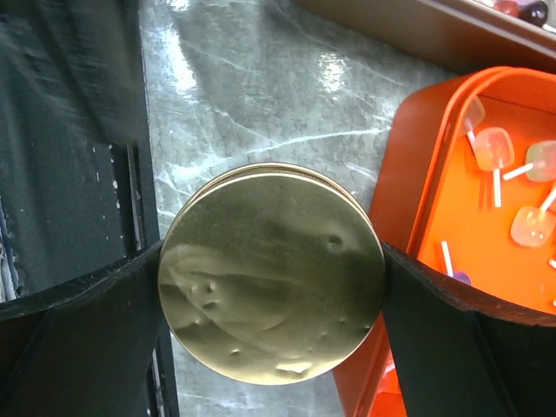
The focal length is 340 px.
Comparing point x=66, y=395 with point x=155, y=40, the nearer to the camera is point x=66, y=395.
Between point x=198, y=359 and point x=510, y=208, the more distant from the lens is point x=510, y=208.
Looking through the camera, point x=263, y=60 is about 17.2 cm away.
